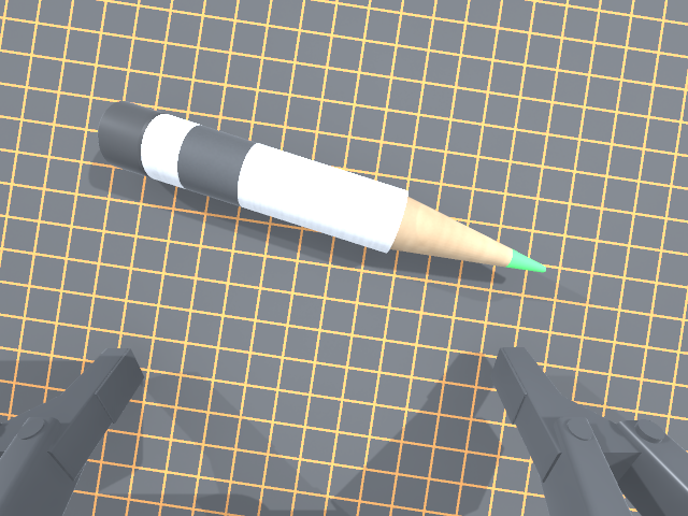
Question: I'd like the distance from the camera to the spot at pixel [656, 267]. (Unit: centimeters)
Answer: 10.6 centimetres from the camera.

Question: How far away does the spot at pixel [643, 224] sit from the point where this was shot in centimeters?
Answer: Its depth is about 10.6 centimetres.

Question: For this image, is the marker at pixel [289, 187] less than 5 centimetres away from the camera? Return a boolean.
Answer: false

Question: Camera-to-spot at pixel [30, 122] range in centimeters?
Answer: The spot at pixel [30, 122] sits about 10.5 centimetres away.

